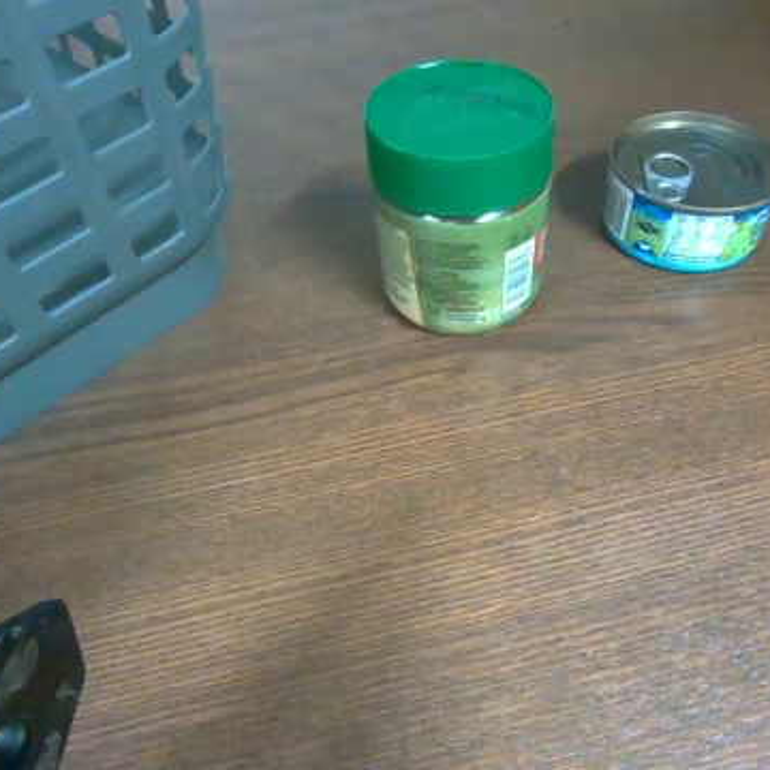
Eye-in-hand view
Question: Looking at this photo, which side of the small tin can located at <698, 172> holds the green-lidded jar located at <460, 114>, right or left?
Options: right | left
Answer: left

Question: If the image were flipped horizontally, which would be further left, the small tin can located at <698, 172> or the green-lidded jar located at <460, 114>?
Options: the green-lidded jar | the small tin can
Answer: the small tin can

